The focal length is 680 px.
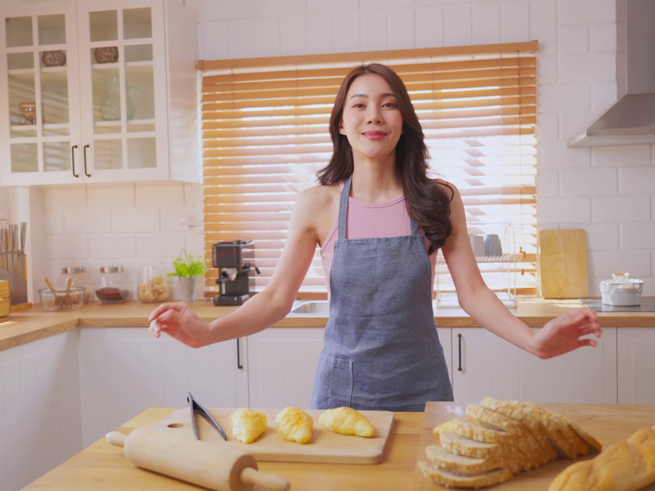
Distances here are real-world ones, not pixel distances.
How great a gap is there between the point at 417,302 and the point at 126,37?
7.36 ft

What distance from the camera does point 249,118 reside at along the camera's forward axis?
354 cm

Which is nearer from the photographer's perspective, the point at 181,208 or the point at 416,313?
the point at 416,313

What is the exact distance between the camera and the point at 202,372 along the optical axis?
9.85ft

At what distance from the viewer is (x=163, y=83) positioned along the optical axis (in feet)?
10.7

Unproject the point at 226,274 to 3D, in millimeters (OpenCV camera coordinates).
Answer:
(-482, 139, 3277)

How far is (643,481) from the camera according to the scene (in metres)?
0.97

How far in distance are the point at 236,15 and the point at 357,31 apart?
2.10 feet

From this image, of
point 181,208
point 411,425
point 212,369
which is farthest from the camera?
point 181,208

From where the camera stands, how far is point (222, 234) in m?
3.57

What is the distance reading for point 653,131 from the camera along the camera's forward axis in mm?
2831

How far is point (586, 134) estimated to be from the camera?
287 cm

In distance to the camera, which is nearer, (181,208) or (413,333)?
(413,333)

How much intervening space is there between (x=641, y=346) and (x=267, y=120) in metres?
2.05

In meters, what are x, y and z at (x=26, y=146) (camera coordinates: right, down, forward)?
(-1.48, -0.49, 3.37)

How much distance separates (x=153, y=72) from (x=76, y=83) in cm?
38

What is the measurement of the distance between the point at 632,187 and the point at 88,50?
2.69 meters

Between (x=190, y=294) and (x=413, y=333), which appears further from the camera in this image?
(x=190, y=294)

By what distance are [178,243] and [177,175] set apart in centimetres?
44

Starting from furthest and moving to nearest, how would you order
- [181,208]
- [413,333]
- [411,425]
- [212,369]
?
[181,208] > [212,369] > [413,333] > [411,425]

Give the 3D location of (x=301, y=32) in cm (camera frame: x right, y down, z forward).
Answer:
(-13, -108, 346)

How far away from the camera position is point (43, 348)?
2816 millimetres

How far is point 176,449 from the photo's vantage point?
3.65 ft
